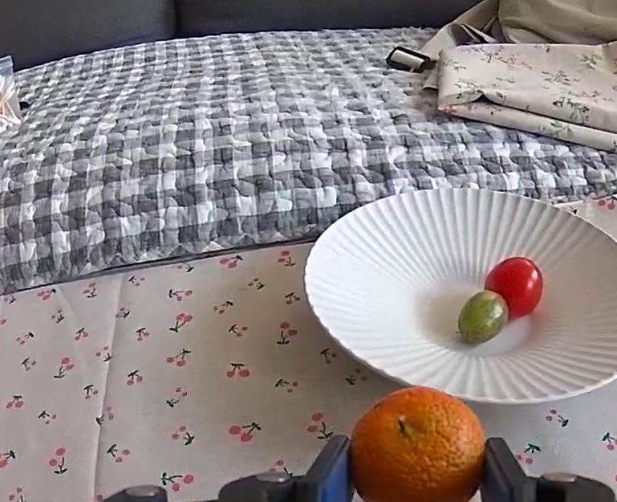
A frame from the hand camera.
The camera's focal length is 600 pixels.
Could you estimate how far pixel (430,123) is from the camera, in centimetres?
It's about 51.9 centimetres away.
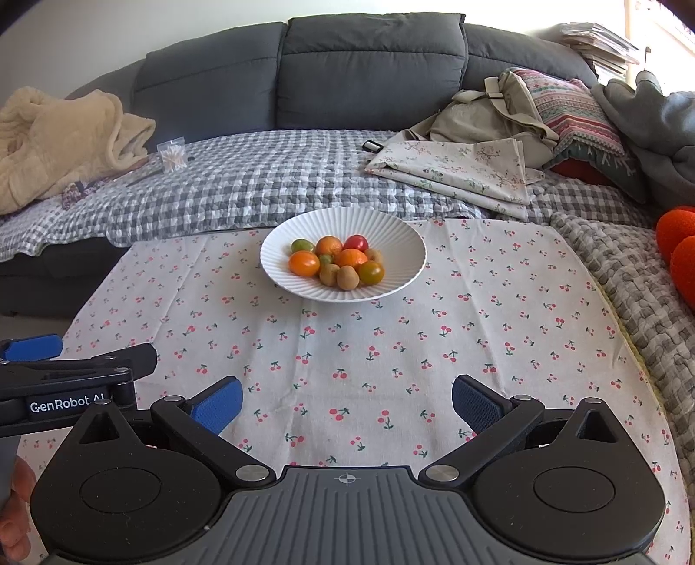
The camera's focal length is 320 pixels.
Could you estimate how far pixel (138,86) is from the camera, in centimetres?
It's about 85.1 centimetres away.
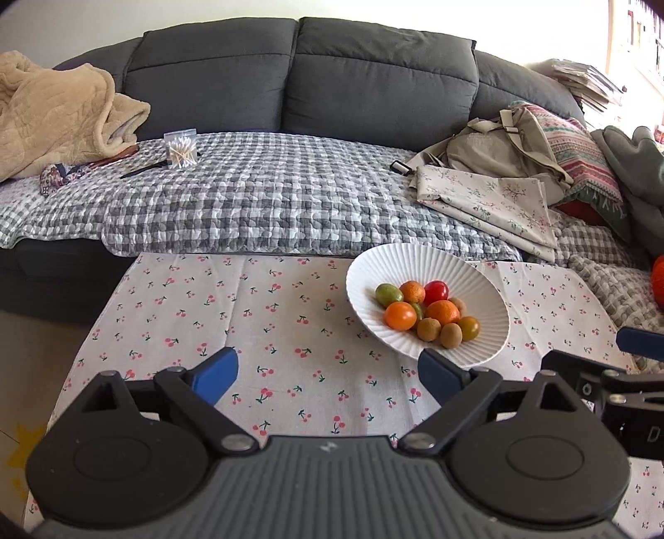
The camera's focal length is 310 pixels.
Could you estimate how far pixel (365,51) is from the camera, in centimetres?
It's about 75.6 centimetres away.
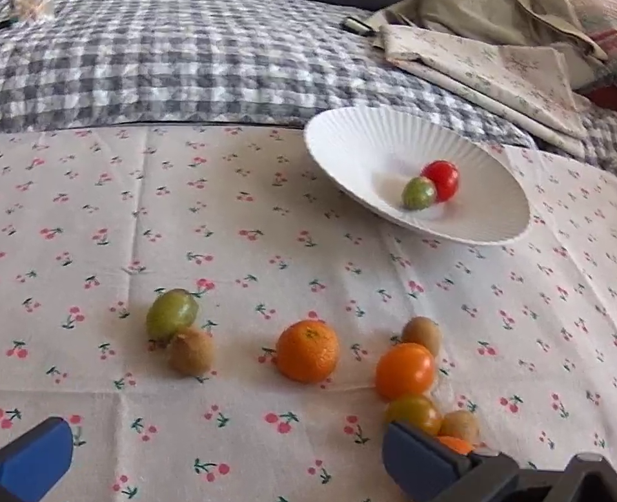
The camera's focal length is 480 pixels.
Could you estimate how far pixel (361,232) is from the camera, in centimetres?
It's about 38.8 centimetres away.
